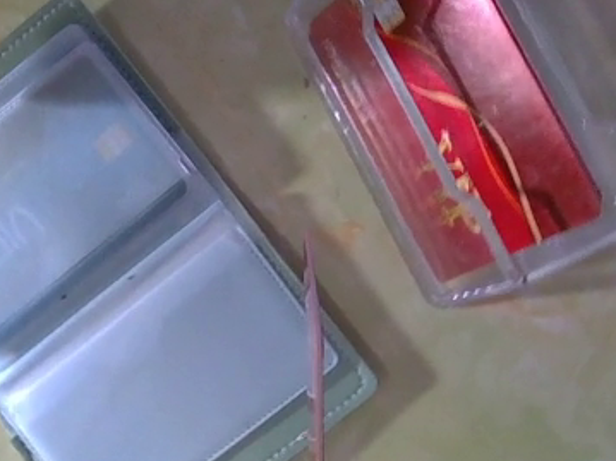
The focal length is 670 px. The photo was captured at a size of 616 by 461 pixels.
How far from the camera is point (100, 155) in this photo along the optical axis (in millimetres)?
206

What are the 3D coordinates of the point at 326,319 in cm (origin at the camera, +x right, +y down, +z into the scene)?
(0.6, 2.8, 20.7)

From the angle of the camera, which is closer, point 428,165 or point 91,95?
point 428,165

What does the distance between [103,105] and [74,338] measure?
7.3 cm

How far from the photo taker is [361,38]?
0.616ft

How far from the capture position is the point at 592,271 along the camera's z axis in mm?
205

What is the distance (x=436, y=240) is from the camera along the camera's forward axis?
195 mm

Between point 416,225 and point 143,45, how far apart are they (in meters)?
0.105

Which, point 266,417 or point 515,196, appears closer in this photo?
point 515,196

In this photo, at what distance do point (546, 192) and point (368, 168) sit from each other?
0.197 feet

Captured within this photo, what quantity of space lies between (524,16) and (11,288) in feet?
0.546

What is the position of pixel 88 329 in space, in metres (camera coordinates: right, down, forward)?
(-0.068, 0.031, 0.206)

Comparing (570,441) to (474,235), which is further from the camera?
(570,441)

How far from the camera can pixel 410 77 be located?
0.183 metres

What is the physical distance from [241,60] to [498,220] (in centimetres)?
9.6

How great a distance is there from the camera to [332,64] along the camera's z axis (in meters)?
0.202

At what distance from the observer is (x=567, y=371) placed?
204 mm

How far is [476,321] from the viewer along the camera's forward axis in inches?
8.14

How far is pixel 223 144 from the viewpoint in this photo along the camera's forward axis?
0.215 meters

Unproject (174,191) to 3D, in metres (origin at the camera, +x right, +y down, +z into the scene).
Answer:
(-0.041, -0.012, 0.204)

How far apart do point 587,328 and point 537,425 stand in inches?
1.33
